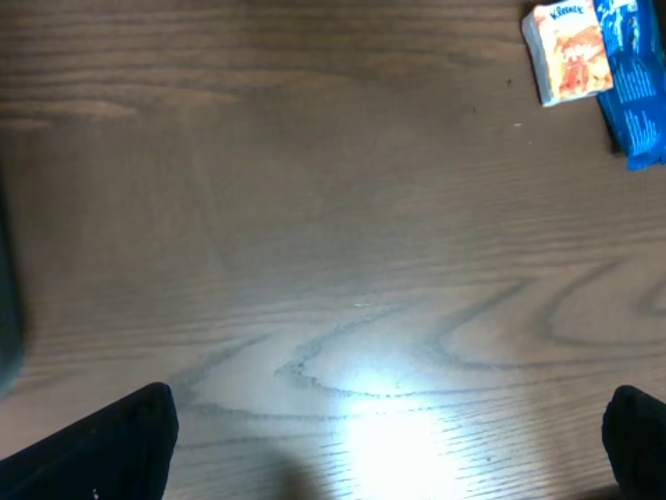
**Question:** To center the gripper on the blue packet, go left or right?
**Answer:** right

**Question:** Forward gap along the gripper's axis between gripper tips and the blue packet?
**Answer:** 12.2 inches

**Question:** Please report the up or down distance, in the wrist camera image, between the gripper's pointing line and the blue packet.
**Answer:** up by 0.7 inches

